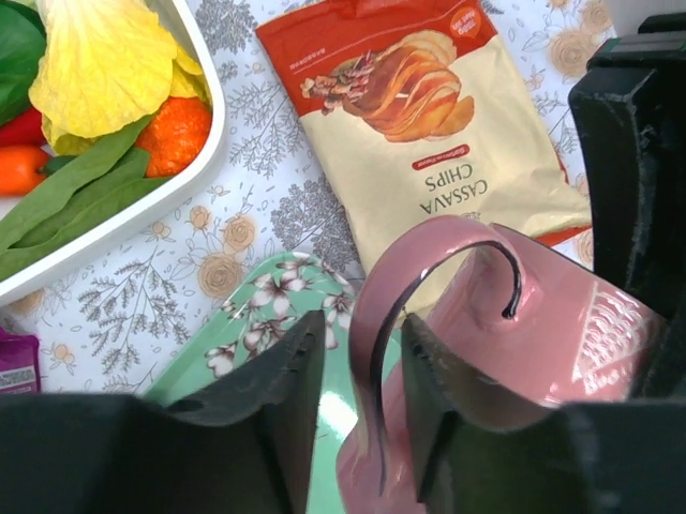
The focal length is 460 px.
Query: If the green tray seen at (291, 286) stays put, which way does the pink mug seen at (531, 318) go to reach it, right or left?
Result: Left
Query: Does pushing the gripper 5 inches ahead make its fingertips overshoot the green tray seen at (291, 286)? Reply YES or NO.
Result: NO
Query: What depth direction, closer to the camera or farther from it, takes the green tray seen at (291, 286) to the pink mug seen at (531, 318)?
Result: Closer
